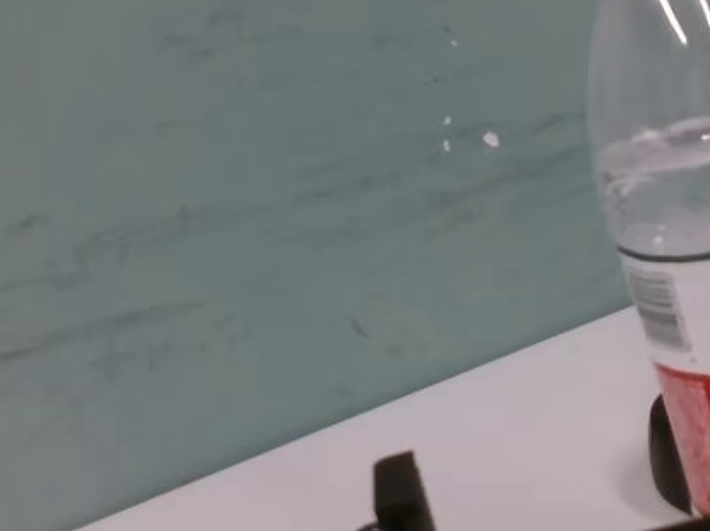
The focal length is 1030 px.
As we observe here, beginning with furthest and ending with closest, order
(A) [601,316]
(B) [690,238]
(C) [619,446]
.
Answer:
(A) [601,316], (C) [619,446], (B) [690,238]

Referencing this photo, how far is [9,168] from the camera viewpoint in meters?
0.52

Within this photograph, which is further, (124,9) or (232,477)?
(232,477)

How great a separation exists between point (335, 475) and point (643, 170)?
11.13 inches

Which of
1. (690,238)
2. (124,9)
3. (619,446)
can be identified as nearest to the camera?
(690,238)

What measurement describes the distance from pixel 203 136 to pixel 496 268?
0.18 metres

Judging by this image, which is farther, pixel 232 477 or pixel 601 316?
pixel 601 316

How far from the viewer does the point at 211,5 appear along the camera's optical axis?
528 mm

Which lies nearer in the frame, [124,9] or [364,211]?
[124,9]

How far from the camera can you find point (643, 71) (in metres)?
0.28

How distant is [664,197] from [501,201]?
30.3 cm

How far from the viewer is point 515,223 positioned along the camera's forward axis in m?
0.59

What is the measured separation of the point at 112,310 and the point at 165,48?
0.455 ft

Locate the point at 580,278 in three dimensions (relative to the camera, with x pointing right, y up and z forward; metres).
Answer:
(0.133, -0.008, 0.606)

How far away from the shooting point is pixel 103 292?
54.1 cm

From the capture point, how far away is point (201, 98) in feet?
1.76

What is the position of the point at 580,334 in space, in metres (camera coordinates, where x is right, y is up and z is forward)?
(0.131, -0.040, 0.594)

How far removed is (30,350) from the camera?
1.763ft

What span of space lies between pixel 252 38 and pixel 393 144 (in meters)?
0.10

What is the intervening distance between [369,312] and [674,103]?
0.32m

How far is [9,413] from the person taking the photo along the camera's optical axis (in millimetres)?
541

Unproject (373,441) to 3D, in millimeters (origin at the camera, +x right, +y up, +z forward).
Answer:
(10, -93, 545)

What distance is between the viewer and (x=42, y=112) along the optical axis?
0.52 metres
